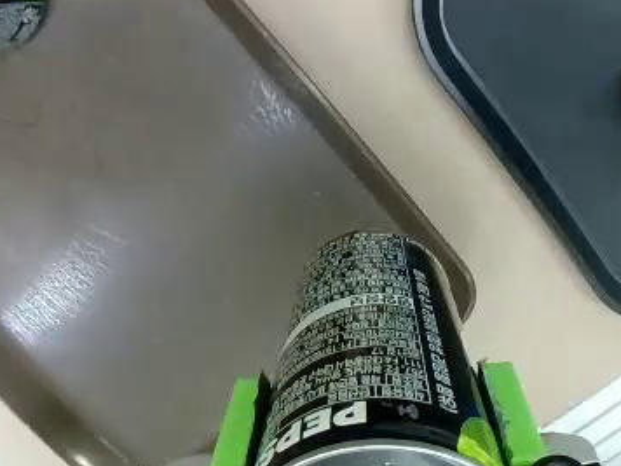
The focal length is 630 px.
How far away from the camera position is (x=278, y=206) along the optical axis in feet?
1.106

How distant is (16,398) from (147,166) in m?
0.188

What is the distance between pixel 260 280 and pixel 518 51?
18.5 cm

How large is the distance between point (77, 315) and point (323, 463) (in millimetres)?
310

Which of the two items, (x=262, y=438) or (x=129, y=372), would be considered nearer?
(x=262, y=438)

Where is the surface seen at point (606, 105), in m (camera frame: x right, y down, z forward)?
(0.155, -0.067, 0.304)

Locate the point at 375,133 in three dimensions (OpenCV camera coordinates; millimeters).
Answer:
(33, -51, 321)

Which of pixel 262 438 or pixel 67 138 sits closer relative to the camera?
pixel 262 438

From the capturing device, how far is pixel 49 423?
39.1 cm

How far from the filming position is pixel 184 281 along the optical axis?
1.173ft

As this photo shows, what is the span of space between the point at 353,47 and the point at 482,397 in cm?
21.7

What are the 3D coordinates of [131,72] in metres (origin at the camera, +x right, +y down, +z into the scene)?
(-0.095, -0.084, 0.318)

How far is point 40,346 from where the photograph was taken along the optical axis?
15.14 inches

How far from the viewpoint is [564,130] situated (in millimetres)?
311

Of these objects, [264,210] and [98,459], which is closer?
[264,210]

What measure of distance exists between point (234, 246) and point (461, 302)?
127mm

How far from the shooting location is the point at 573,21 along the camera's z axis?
0.290 meters

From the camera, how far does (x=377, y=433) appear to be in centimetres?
10.1

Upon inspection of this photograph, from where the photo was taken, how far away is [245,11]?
295 millimetres

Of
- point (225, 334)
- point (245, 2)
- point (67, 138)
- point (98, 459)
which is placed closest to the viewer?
point (245, 2)

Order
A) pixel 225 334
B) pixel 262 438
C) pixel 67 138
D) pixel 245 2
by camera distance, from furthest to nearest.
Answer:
pixel 225 334 > pixel 67 138 > pixel 245 2 > pixel 262 438

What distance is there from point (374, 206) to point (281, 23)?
0.350ft

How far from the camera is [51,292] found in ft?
1.211
